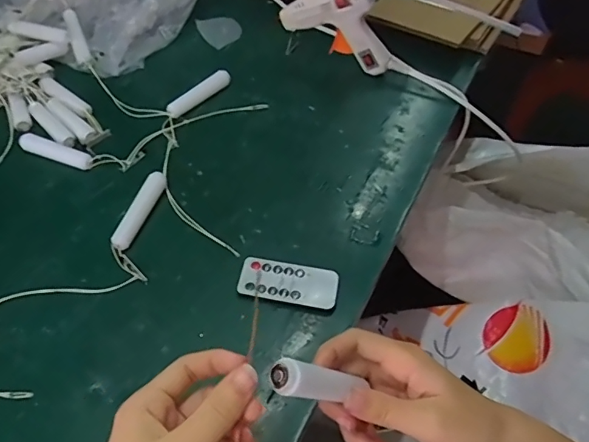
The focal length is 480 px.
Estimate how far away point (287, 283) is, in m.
0.407
